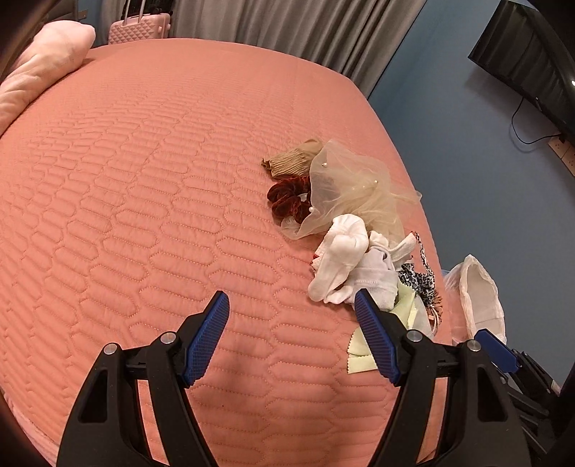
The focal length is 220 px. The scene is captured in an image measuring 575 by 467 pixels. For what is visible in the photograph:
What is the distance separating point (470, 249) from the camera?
65.6cm

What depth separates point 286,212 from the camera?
0.773 feet

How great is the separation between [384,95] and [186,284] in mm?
1743

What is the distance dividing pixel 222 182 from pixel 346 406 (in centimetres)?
28.3

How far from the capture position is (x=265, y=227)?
0.239 metres

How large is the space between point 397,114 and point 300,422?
1660 mm

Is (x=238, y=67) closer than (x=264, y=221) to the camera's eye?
No

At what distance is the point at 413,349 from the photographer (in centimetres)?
6.7

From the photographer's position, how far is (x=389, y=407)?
0.166 metres

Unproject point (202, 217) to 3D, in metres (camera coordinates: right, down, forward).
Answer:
(-0.094, -0.018, 0.220)

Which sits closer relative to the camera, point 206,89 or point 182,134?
point 182,134

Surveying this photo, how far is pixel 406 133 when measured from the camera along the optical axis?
114.1cm

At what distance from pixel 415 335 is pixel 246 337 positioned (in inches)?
5.59

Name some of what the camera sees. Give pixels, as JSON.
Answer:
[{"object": "white-lined waste bin", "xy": [478, 298]}]

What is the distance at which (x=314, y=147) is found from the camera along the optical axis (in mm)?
285

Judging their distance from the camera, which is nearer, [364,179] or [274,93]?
[364,179]

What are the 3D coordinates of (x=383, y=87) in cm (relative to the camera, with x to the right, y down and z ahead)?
(67.4, -107.5, 125.4)

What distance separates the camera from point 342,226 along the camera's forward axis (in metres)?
0.211
